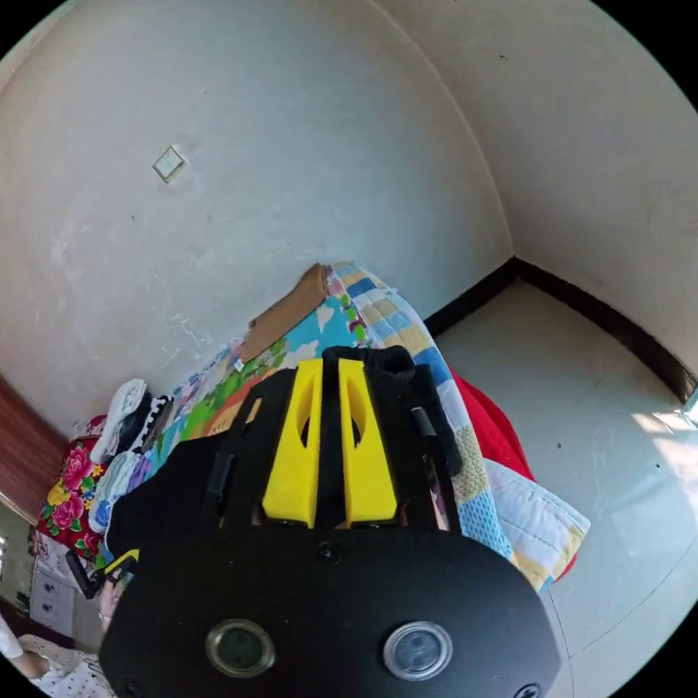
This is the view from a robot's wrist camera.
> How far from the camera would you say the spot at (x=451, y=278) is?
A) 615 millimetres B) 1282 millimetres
B
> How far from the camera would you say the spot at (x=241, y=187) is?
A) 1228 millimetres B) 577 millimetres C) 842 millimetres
C
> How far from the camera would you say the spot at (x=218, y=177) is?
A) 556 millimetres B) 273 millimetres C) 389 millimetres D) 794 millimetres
D
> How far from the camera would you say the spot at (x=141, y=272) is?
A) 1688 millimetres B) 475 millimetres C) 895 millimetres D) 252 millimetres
C
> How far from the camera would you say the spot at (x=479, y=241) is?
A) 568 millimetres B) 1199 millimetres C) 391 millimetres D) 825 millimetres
B
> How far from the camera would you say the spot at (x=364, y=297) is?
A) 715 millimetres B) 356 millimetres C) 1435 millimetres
A
